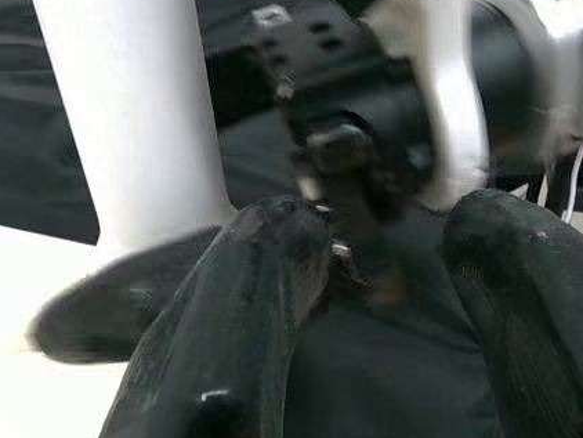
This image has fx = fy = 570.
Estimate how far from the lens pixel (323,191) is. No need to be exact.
15 centimeters
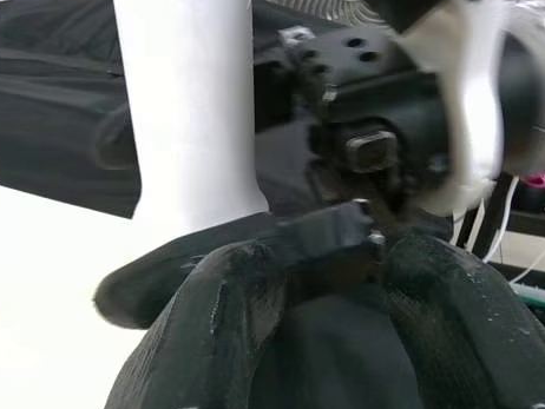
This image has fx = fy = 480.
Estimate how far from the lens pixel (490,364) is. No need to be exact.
6 centimeters
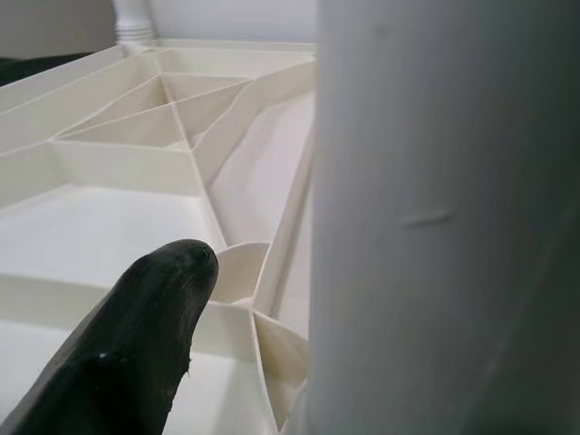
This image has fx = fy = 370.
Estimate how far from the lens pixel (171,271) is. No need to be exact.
8 centimeters
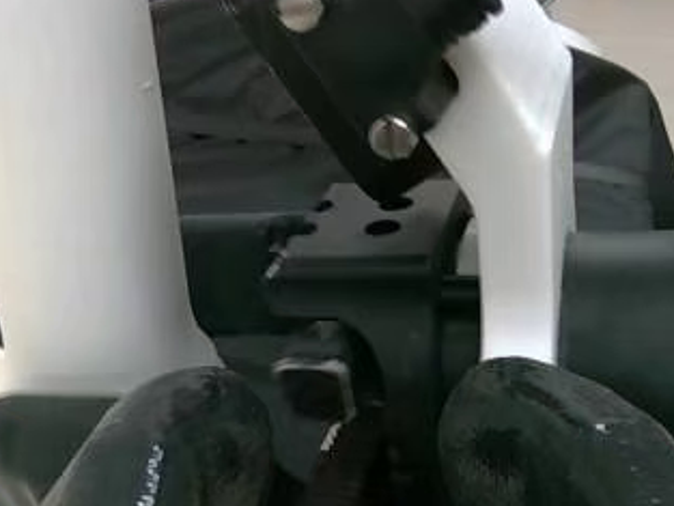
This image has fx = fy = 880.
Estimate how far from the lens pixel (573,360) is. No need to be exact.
13 centimeters
